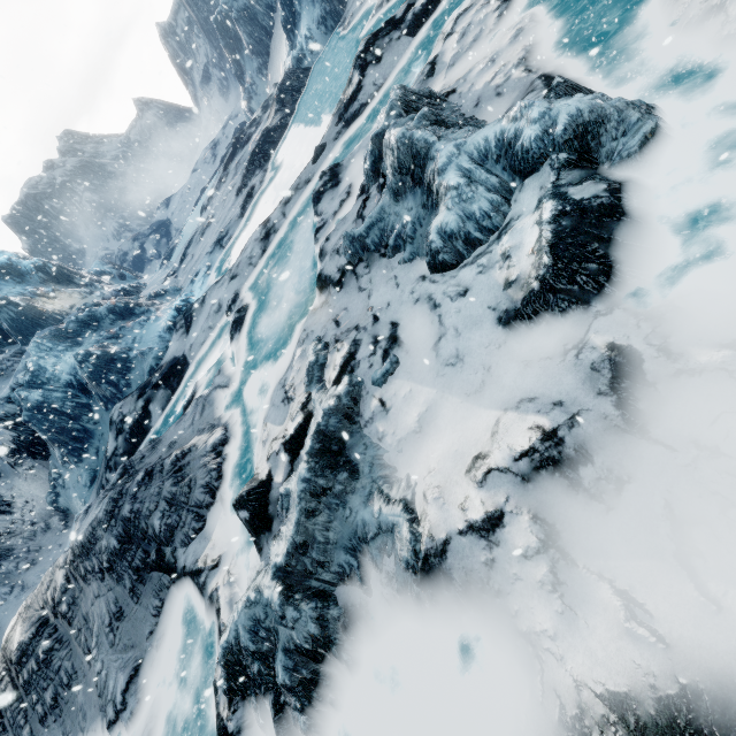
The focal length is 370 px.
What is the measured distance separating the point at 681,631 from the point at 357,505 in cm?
296

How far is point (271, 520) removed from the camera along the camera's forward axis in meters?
5.50

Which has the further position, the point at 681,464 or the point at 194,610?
the point at 194,610

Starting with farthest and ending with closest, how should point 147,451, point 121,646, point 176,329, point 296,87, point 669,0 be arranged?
point 296,87, point 176,329, point 147,451, point 121,646, point 669,0

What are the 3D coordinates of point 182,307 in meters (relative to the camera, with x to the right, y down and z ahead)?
(-9.49, -3.08, 18.80)

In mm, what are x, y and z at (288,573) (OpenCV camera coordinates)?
(-979, 2515, 4508)

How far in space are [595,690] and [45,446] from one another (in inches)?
966

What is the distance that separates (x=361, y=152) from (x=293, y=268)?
3735 millimetres

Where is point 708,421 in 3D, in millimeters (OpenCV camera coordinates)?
(2454, 385, 2648)

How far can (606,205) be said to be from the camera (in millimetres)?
3654

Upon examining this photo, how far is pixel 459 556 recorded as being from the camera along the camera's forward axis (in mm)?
3336

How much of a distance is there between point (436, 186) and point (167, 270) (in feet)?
114

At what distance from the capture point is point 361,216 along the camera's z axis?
23.1 ft

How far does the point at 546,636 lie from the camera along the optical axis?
2721 millimetres

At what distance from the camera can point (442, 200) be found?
518 cm

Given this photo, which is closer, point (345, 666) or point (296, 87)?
point (345, 666)

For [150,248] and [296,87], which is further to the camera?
[150,248]

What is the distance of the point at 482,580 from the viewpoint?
3.17 m

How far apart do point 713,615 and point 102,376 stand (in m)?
22.0

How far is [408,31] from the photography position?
11.2 m

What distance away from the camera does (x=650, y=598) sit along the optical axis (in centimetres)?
247

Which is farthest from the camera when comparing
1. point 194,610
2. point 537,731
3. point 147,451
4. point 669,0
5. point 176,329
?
point 176,329

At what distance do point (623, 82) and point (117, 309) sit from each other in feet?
79.5
